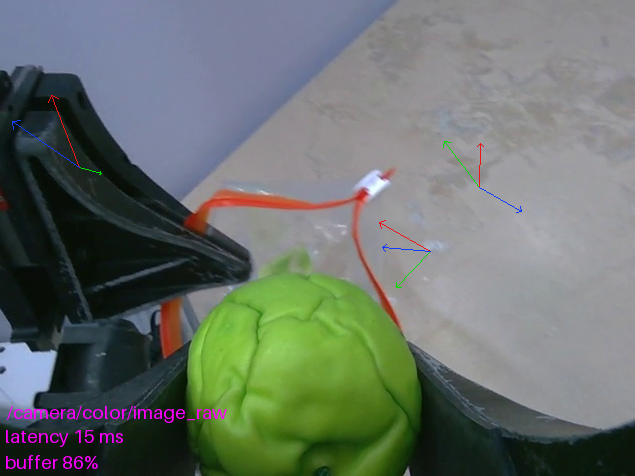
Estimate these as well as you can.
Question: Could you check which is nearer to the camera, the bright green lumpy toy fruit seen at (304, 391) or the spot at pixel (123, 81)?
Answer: the bright green lumpy toy fruit seen at (304, 391)

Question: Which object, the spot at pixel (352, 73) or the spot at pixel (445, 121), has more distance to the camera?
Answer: the spot at pixel (352, 73)

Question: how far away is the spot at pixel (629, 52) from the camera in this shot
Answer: approximately 41.2 cm

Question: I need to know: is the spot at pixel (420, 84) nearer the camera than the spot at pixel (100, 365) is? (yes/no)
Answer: no

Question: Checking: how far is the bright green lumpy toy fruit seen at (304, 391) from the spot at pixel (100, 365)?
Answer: approximately 31.8 cm

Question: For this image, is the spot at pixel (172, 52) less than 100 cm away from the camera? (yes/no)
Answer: yes

